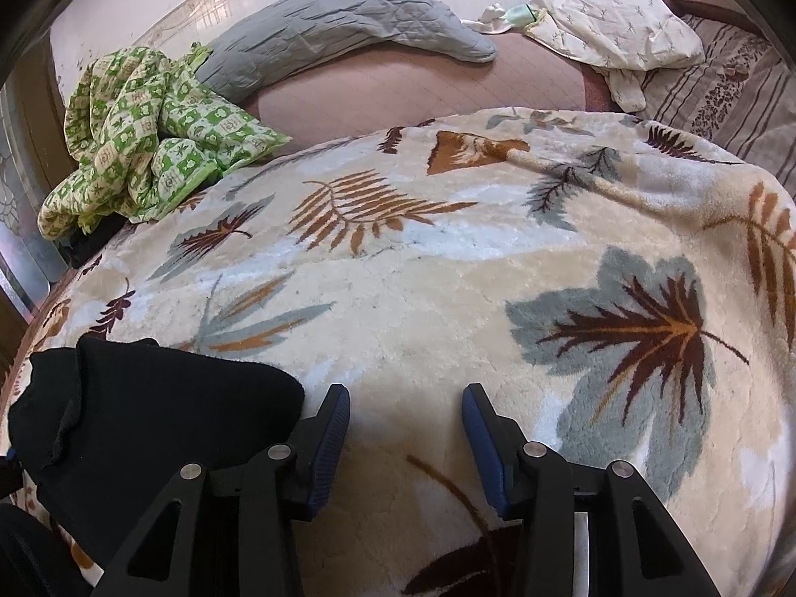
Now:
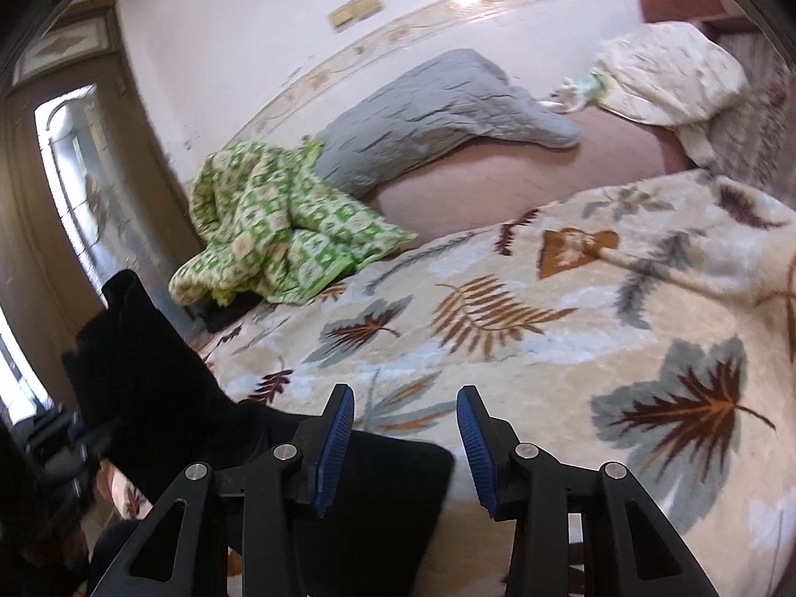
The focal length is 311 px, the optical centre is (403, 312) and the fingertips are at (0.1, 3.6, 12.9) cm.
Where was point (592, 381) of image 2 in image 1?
[505, 283]
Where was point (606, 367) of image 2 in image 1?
[522, 267]
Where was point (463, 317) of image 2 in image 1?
[330, 211]
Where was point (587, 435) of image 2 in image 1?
[507, 357]
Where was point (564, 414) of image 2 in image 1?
[469, 325]
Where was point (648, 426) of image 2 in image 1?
[596, 345]
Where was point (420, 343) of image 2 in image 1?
[273, 241]
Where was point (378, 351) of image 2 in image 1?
[225, 254]
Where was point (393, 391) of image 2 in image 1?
[234, 299]
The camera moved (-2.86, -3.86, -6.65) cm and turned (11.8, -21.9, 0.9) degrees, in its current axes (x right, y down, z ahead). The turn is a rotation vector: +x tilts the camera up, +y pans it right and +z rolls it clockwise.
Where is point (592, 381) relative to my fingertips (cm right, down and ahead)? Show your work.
Same point in image 1: (505, 283)
Lens distortion: too large to triangulate
Depth by eye ≈ 19.7 cm
Right of the camera ≈ 14.1 cm
Down from the camera ≈ 5.2 cm
From the fingertips = (right, down, depth) − fingertips = (14.1, 5.2, 19.7) − (0.1, 3.6, 12.9) = (14.0, 1.6, 6.8) cm
Would the fingertips close on that exact spot? no
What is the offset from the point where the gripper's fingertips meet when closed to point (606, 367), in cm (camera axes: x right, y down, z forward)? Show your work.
Same point in image 1: (522, 267)
Lens distortion: too large to triangulate
Depth by eye ≈ 20.0 cm
Right of the camera ≈ 15.6 cm
Down from the camera ≈ 4.2 cm
From the fingertips = (right, down, depth) − fingertips = (15.6, 4.2, 20.0) − (0.1, 3.6, 12.9) = (15.5, 0.6, 7.1) cm
Would the fingertips close on that exact spot? no
